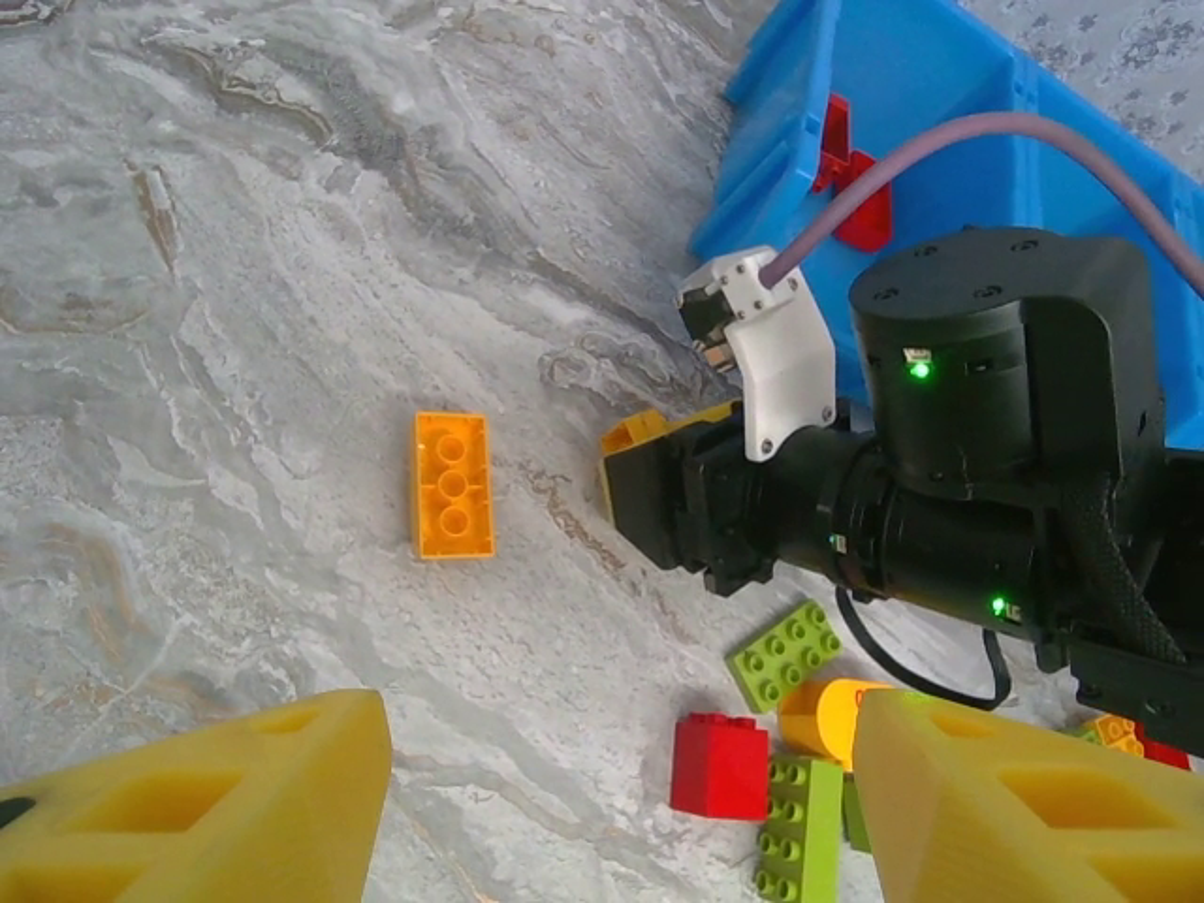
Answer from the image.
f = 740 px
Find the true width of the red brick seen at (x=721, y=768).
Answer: I'd say 4 cm.
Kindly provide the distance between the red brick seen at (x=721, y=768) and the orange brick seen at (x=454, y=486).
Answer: Roughly 17 cm in a straight line.
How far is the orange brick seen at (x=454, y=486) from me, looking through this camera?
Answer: The camera is 32 cm from the orange brick seen at (x=454, y=486).
